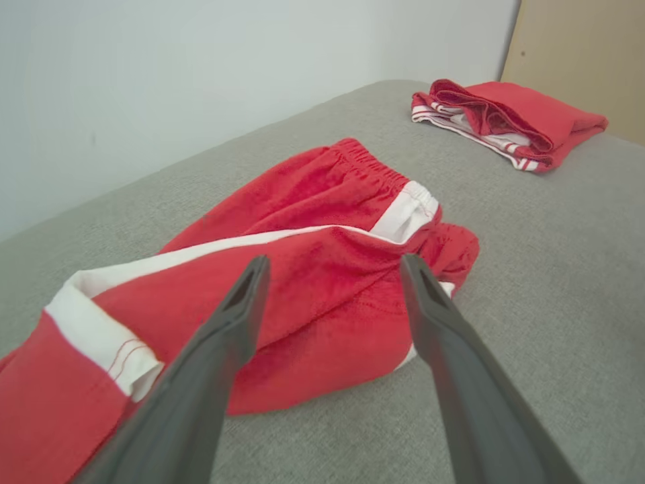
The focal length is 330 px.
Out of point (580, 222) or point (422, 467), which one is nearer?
point (422, 467)

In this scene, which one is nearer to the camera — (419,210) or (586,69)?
(419,210)

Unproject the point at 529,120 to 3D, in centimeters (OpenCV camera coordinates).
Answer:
(21.9, -12.8, 33.7)

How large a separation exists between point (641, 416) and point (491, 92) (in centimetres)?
37.1

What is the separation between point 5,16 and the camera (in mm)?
350

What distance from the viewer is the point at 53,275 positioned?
232 mm

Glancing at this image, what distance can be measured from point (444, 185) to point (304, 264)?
196mm

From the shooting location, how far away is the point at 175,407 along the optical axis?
0.196 ft

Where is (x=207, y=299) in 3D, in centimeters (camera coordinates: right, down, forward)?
(-5.6, 2.8, 16.2)

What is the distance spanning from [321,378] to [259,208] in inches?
4.43

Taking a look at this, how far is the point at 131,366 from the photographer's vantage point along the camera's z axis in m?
0.14

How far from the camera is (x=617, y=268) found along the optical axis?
237 mm

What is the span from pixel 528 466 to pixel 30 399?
18.2cm

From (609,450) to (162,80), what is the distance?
61.0cm

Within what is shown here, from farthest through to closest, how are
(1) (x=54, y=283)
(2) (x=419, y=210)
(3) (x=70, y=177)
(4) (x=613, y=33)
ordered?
(4) (x=613, y=33)
(3) (x=70, y=177)
(1) (x=54, y=283)
(2) (x=419, y=210)

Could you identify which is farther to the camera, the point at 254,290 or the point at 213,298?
the point at 213,298

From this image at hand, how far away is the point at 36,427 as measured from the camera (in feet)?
0.43

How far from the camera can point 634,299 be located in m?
0.22

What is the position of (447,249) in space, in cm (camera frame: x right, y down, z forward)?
(7.7, 0.5, 19.7)

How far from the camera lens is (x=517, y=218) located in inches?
10.73

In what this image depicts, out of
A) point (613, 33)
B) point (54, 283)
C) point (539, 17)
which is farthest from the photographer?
point (539, 17)

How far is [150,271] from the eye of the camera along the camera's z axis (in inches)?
6.80

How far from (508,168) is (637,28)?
104.0 centimetres
